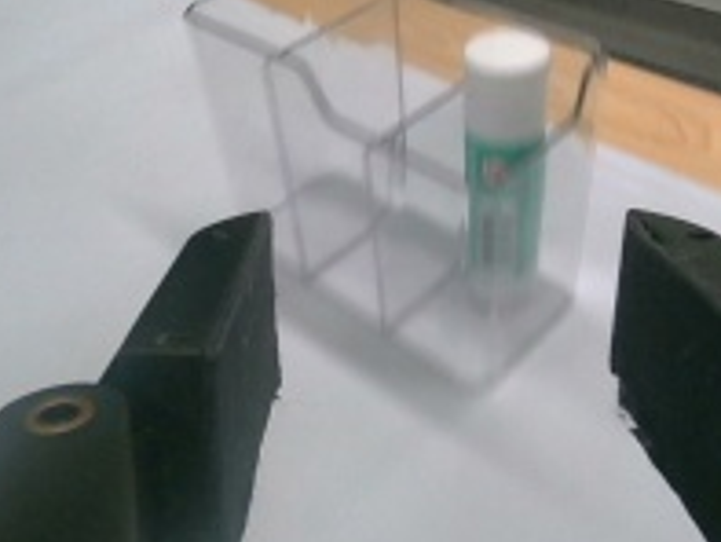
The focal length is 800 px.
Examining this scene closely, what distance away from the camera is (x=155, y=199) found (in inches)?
14.00

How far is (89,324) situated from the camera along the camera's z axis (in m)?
0.305

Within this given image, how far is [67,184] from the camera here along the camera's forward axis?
37.1cm

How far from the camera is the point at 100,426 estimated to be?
0.066 metres

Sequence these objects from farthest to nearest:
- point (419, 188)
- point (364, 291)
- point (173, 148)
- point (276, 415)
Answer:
point (173, 148), point (364, 291), point (276, 415), point (419, 188)

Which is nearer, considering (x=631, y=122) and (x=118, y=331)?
(x=118, y=331)

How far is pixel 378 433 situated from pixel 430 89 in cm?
13.0

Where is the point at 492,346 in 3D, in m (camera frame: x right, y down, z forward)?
(0.045, 0.025, 0.270)

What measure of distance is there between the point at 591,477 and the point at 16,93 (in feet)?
1.187

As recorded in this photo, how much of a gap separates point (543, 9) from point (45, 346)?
67.19 inches

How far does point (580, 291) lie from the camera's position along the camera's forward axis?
292 mm

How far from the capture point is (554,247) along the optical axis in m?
0.263

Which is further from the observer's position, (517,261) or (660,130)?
(660,130)

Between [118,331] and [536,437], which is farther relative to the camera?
[118,331]

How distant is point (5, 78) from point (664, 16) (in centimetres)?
157.1

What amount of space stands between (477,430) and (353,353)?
0.054 m

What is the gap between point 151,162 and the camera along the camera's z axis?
1.234 ft

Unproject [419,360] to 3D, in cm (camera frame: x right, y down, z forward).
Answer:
(2.0, 3.1, 27.7)

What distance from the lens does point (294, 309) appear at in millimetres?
300

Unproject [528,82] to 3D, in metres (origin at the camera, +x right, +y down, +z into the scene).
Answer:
(0.054, -0.060, 0.249)

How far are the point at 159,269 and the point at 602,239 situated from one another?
177 millimetres

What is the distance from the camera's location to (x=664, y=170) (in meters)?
0.340

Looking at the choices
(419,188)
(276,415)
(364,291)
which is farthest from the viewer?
(364,291)
